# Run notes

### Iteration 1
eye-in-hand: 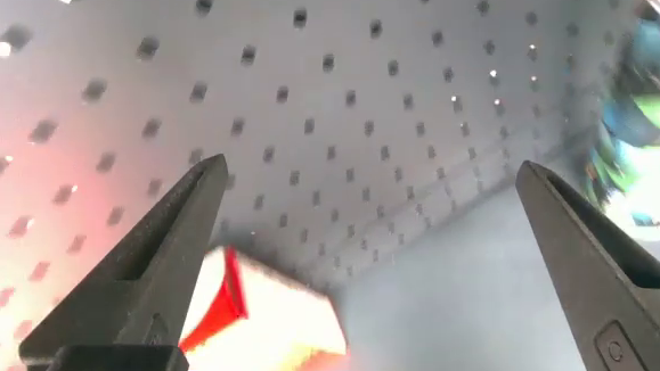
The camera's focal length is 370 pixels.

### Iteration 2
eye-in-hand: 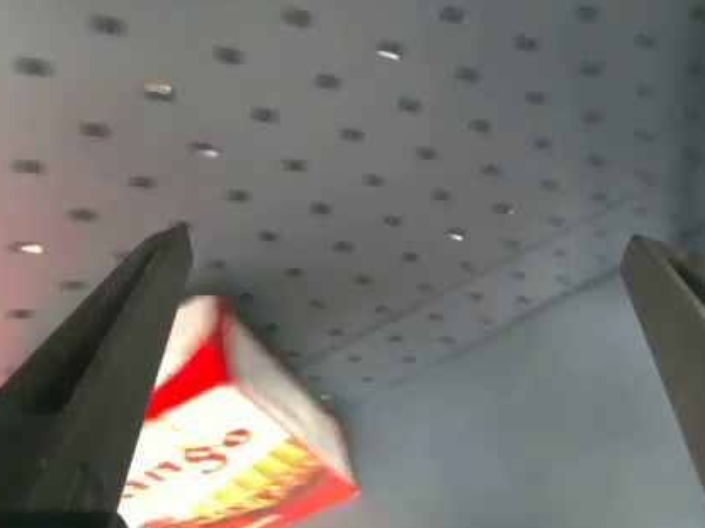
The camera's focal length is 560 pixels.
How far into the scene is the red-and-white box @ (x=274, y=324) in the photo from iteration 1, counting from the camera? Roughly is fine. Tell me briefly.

About 21 cm.


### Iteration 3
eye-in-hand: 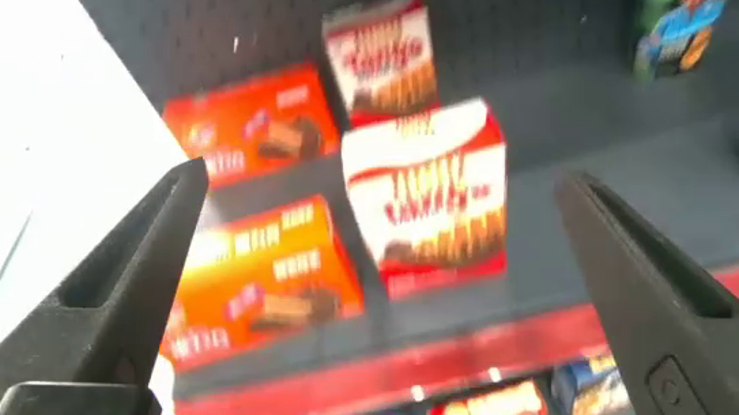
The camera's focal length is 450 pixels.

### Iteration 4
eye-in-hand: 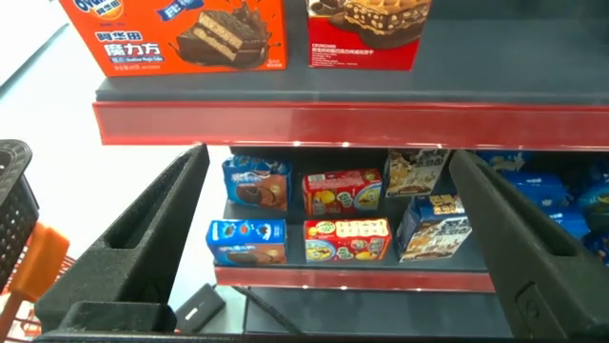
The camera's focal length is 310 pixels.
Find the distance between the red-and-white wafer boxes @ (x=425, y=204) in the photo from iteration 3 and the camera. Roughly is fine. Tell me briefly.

The depth is 30 cm.

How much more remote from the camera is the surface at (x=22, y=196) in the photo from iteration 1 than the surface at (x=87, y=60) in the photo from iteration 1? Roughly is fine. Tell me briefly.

Depth difference is 3 cm.

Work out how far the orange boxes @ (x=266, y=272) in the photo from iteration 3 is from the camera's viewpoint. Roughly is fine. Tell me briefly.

The depth is 31 cm.

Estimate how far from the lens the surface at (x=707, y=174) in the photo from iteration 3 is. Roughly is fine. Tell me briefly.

I'd estimate 39 cm.

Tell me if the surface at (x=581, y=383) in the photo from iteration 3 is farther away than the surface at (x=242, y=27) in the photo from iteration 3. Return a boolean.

True

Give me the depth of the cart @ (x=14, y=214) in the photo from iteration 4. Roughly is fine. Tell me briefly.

About 31 cm from the camera.

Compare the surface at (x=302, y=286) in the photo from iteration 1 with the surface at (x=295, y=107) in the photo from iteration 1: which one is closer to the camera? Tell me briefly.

The surface at (x=295, y=107) in the photo from iteration 1 is closer.

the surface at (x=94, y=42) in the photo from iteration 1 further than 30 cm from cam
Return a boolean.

False

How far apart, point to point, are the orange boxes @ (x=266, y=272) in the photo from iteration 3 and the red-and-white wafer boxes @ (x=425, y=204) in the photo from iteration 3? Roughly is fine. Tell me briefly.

About 12 cm apart.

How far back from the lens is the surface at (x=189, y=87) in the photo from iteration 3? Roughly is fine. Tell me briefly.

The depth is 47 cm.

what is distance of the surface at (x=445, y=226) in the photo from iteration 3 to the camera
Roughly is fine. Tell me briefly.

The depth is 32 cm.

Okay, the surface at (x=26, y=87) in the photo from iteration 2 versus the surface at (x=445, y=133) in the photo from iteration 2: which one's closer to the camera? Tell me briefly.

The surface at (x=26, y=87) in the photo from iteration 2, by the look of it.

